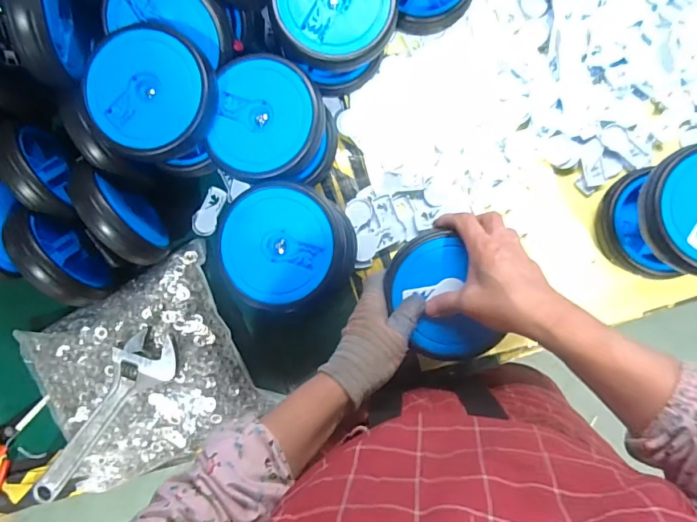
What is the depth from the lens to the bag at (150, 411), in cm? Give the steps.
Edge pixels: (56, 473), (258, 389)
True span parallel to the image plane ≈ 26.8 cm
Apparent span = √((258 - 56)² + (473 - 389)²) = 219 px
Focal length ≈ 440 px
Depth = focal length × true span / apparent span = 440 × 26.8 / 219 = 53.8 cm
